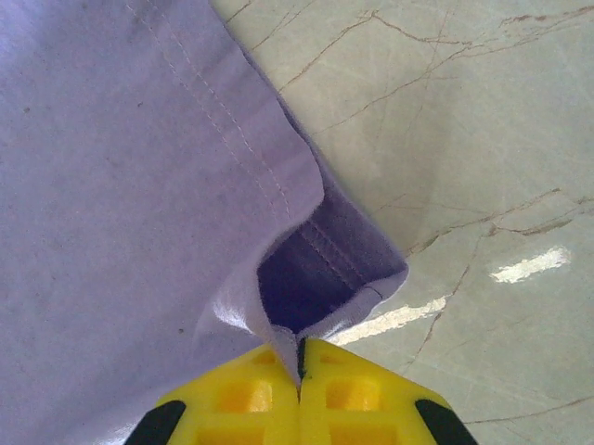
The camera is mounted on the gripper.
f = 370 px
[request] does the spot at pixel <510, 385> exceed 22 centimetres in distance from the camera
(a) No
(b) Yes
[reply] a
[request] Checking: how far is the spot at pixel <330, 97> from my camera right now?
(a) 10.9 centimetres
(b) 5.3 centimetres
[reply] a
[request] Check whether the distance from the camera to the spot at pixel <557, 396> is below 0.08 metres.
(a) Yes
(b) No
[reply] b
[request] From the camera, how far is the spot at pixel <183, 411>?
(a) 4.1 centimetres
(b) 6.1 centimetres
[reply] b
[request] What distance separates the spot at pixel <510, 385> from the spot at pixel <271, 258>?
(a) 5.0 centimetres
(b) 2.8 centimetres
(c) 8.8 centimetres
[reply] c
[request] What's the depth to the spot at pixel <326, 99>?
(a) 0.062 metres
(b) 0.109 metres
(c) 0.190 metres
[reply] b
